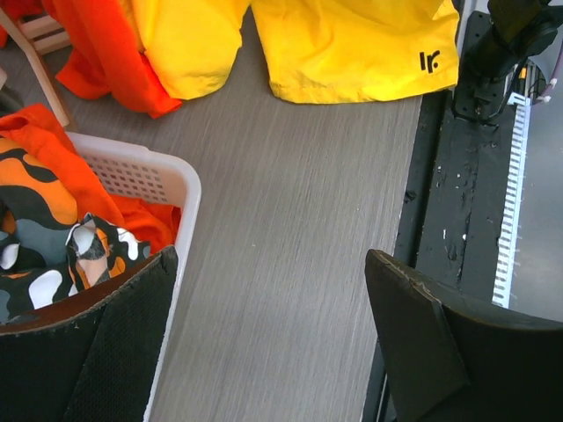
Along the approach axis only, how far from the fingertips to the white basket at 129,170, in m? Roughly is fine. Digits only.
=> 0.18
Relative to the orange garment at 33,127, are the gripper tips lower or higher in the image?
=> lower
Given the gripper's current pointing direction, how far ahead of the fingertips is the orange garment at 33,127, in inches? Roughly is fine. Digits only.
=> 6
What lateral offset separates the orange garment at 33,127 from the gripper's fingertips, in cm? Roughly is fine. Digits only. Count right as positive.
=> -20
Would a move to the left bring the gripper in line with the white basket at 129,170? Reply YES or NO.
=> YES
